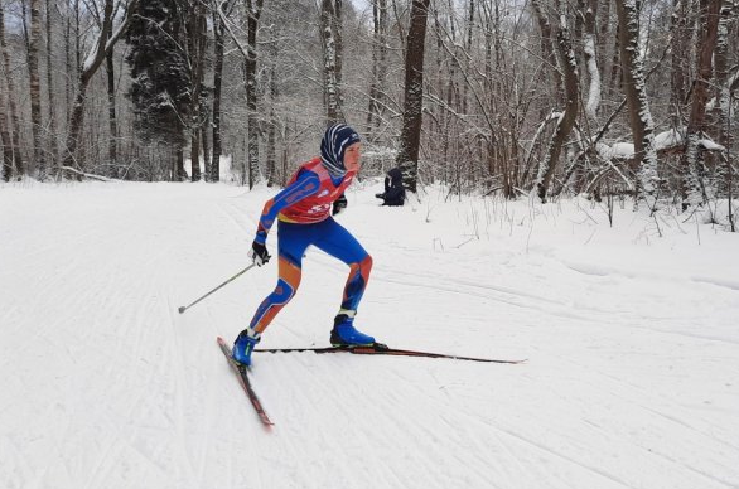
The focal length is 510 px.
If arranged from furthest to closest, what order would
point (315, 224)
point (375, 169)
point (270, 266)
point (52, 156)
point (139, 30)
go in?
point (139, 30) > point (52, 156) > point (375, 169) > point (270, 266) > point (315, 224)

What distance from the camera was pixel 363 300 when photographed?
567 cm

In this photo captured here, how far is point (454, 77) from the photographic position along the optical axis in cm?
1492

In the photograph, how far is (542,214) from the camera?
823cm

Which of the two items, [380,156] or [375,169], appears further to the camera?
[375,169]

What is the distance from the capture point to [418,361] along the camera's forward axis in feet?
13.0

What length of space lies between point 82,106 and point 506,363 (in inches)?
840

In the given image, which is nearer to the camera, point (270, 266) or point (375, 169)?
point (270, 266)

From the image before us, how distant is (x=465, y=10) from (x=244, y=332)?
13.5 meters

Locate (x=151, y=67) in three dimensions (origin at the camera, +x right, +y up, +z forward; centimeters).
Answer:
(-1147, 935, 2720)

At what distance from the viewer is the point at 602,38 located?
17.8 meters

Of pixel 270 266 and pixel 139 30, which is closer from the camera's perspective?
pixel 270 266

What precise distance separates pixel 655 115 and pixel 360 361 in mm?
13836

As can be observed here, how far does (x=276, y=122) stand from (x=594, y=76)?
15.4 meters

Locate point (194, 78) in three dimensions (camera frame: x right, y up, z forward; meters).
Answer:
(-8.59, 8.16, 25.34)

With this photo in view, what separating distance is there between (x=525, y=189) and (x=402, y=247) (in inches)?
186

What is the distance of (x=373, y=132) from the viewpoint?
54.7 feet

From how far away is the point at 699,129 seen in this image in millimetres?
7139

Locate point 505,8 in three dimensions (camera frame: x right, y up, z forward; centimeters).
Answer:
(302, 527, 1140)

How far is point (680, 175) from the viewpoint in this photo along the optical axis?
7640 mm

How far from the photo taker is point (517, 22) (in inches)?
475

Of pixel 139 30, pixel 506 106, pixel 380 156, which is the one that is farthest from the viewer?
pixel 139 30

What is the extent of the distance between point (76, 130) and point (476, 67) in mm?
16991
